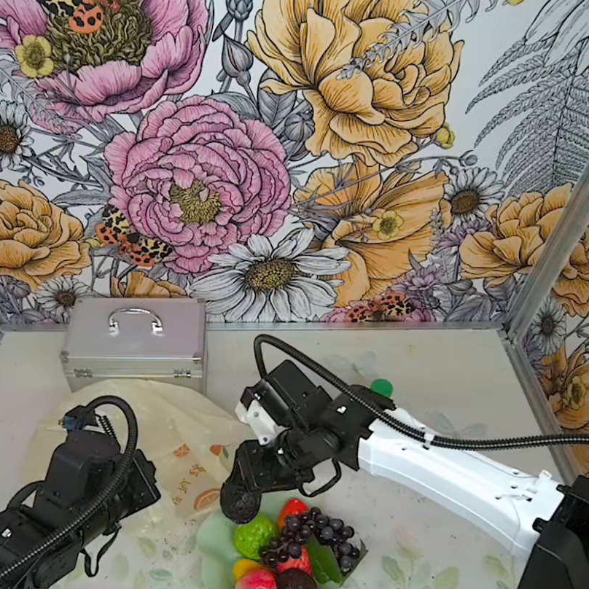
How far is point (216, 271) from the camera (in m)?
1.17
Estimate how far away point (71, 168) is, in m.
1.00
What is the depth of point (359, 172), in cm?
101.8
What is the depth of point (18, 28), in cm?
83.7
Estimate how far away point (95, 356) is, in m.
1.00
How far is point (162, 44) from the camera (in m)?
0.85
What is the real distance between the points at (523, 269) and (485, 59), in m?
0.46
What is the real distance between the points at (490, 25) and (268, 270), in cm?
55.1
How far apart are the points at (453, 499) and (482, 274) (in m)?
0.82
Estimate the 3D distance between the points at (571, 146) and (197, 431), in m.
0.83
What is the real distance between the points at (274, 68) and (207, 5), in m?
0.14
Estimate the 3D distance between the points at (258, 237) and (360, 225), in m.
0.20
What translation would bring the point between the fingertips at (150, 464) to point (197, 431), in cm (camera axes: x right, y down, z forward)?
5.7, -3.3, 12.9
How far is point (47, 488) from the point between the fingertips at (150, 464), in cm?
22.6
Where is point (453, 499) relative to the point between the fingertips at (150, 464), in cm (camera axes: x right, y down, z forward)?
32.2, -0.6, -24.6
